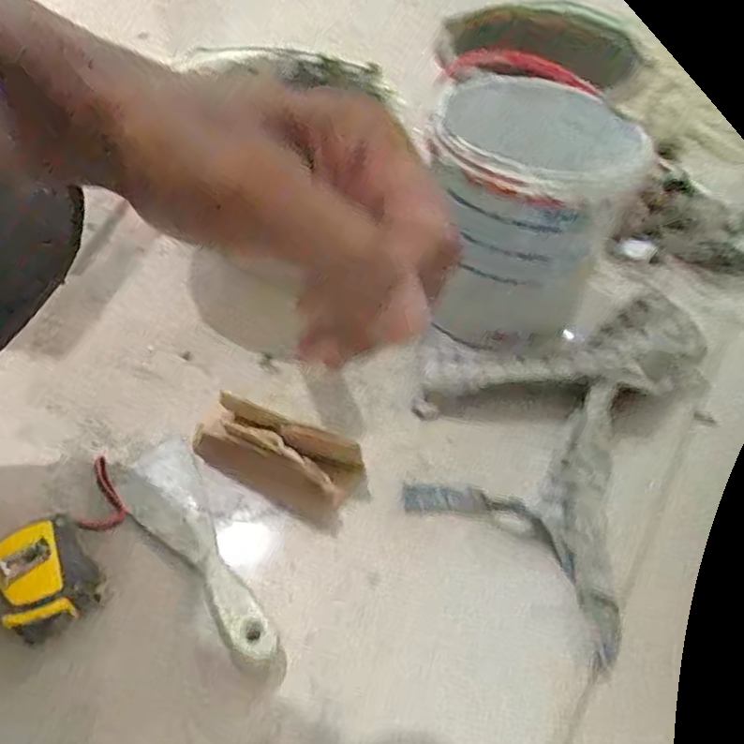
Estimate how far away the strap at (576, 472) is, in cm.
52.2
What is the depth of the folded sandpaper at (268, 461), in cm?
47.9
